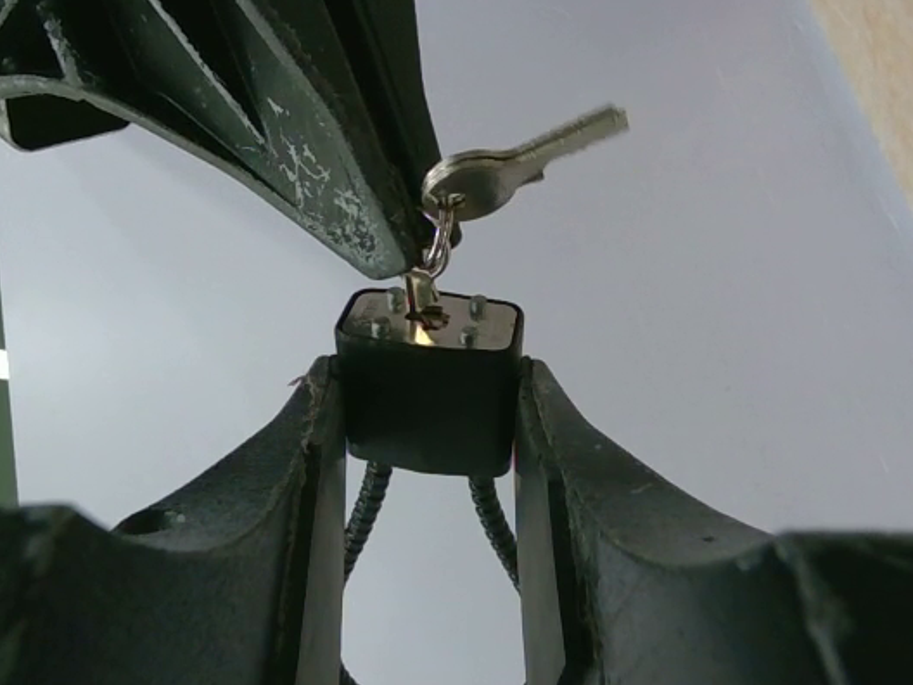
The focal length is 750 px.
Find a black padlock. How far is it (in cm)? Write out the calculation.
Location: (427, 357)
Opposite edges: (417, 470), (433, 284)
Apparent span = √((433 - 417)² + (470 - 284)²) = 187 px
True span ≈ 3.5 cm
Depth = focal length × true span / apparent span = 750 × 3.5 / 187 = 14.0 cm
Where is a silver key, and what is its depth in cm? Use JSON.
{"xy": [472, 180], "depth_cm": 12.0}
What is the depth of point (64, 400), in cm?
82.6
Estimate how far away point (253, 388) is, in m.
0.773
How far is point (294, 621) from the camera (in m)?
0.081
